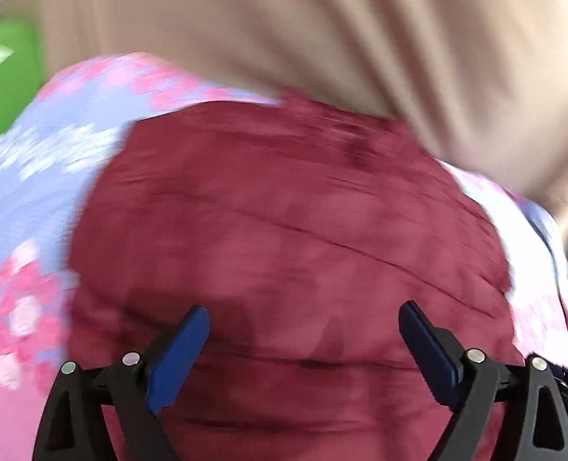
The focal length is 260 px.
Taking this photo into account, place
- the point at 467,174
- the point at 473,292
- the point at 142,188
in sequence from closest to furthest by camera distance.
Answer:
the point at 142,188
the point at 473,292
the point at 467,174

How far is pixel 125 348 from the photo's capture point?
5.00 inches

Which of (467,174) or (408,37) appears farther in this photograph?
(467,174)

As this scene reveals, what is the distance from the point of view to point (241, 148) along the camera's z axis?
251 mm

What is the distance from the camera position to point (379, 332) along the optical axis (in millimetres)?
186

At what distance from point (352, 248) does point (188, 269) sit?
14.0 centimetres

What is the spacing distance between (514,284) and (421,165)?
247 millimetres

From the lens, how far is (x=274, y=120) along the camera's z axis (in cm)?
28.2

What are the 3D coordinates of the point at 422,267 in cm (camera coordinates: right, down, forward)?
(14.1, 3.8, 23.0)

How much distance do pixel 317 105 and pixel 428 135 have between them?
18.2 cm

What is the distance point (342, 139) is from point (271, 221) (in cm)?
15.7

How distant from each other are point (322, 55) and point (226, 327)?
0.305 meters

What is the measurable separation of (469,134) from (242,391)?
1.473 ft

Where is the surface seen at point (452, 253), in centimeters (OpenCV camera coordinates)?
(19.6, 2.7, 24.8)

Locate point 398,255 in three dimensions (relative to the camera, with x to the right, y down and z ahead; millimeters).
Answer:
(112, 25, 230)

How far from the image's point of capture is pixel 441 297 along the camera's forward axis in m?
0.218

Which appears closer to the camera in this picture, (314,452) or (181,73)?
(314,452)

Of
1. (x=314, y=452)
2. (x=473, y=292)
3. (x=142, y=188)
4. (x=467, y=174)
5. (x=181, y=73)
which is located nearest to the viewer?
(x=314, y=452)

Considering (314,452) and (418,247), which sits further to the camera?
(418,247)

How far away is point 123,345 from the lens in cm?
12.8

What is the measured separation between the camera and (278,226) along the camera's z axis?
21.2cm

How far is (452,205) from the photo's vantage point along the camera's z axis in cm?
28.2

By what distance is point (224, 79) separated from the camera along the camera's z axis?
0.291m
